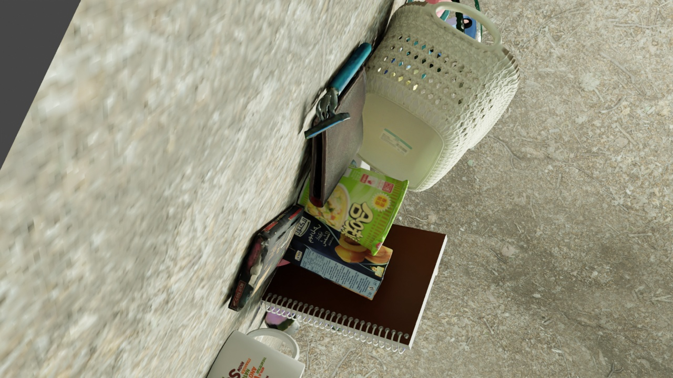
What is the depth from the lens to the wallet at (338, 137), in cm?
49.0
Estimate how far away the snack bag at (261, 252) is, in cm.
47.5
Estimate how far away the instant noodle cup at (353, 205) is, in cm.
57.2
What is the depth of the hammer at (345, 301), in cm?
79.3
